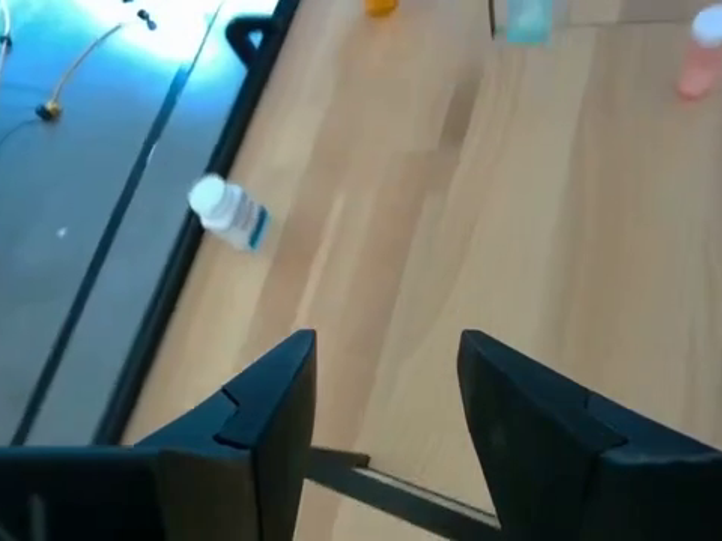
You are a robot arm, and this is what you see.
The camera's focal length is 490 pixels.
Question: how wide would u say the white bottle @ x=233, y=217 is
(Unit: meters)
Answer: Roughly 0.051 m

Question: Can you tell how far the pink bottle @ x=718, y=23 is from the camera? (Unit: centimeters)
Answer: Roughly 31.2 cm

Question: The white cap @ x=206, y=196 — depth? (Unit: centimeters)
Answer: Roughly 45.2 cm

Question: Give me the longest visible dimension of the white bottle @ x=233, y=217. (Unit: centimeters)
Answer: Roughly 8.7 cm

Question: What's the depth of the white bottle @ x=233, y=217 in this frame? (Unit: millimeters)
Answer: Roughly 467 mm

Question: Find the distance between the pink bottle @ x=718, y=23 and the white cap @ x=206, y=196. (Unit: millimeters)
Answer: Roughly 405 mm

